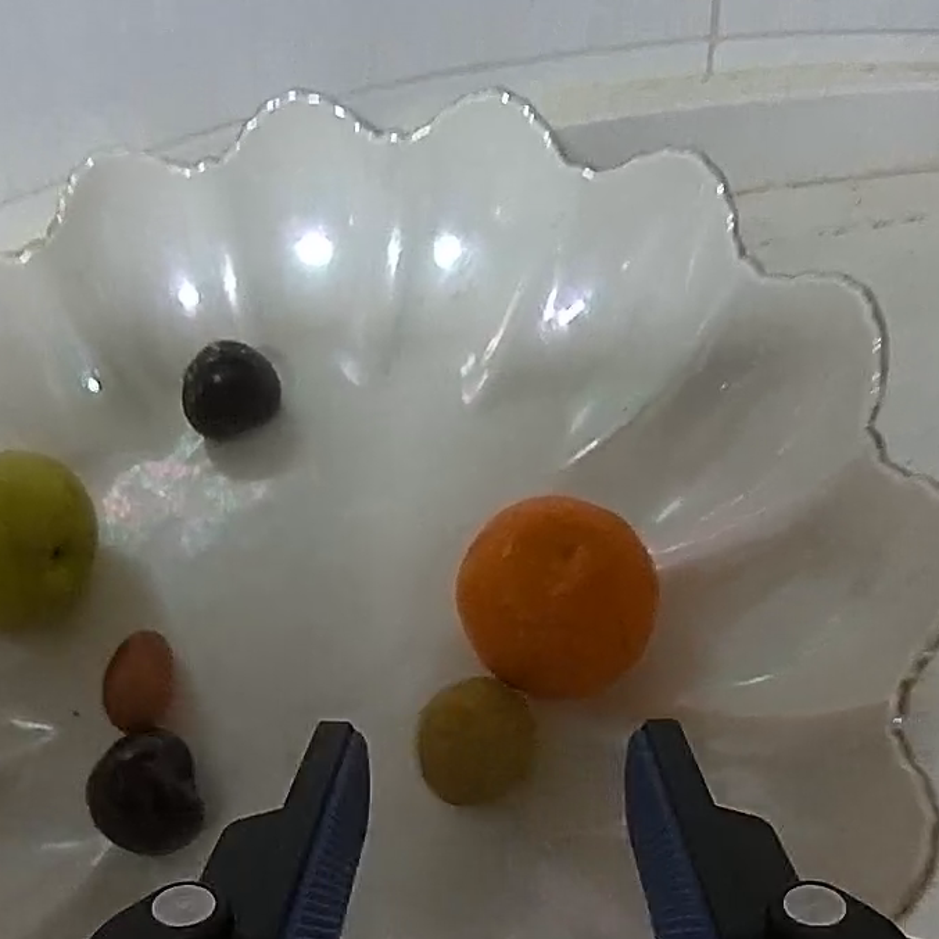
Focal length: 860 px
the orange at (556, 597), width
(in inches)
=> Approx. 1.7 in
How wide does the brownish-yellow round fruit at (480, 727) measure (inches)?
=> Approx. 1.0 in
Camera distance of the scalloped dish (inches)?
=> Approx. 9.6 in
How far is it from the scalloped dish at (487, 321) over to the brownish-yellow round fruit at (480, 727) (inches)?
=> Approx. 4.8 in
